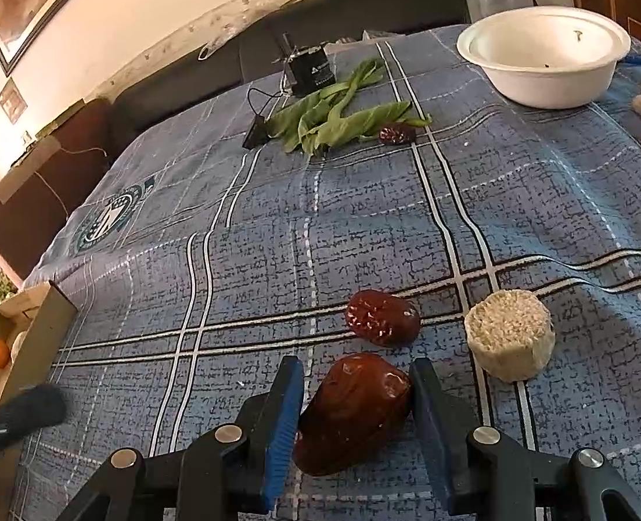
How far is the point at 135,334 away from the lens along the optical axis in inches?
8.53

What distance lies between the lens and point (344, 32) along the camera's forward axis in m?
1.03

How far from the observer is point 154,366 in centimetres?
19.0

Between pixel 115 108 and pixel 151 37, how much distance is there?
0.39 m

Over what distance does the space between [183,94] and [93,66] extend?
0.80 metres

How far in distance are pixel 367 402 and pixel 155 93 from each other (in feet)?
5.33

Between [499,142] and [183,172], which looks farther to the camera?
[183,172]

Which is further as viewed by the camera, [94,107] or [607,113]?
[94,107]

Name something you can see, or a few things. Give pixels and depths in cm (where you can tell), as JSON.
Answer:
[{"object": "round rice cake", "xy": [510, 334], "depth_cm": 10.4}, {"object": "white bowl", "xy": [543, 56], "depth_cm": 24.1}, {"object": "large red date", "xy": [355, 413], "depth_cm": 10.3}, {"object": "box", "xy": [18, 337]}]

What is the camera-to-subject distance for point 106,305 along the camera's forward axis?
0.852ft

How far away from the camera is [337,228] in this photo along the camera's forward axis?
18.6 centimetres

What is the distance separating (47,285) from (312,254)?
0.26 meters

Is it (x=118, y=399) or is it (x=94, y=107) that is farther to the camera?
(x=94, y=107)

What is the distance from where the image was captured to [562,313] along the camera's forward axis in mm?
114

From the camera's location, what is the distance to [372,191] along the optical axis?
0.22 meters

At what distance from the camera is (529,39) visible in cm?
24.2

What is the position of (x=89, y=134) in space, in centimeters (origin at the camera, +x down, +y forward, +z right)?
(-63.4, 144.0, -116.9)

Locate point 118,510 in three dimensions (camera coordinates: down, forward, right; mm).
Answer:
(48, 48, -41)
